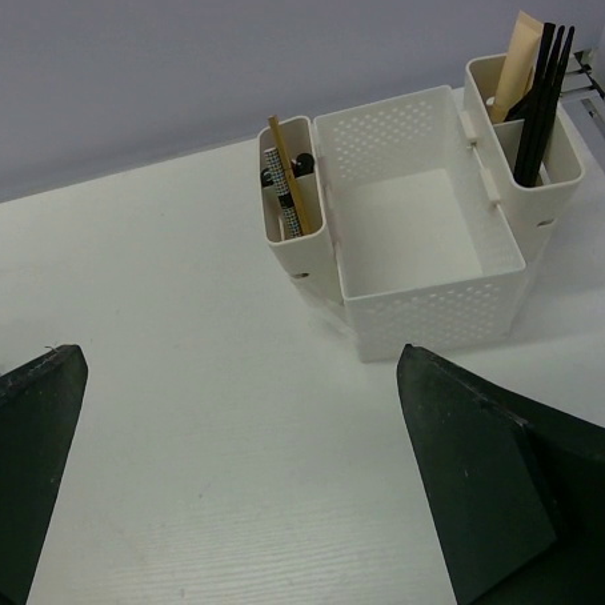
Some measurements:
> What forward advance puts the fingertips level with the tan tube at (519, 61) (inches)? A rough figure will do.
about 11 in
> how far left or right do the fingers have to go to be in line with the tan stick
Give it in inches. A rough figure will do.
right: 1 in
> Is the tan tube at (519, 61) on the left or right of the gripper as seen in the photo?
right
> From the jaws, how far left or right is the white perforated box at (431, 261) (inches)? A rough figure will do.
right: 7 in
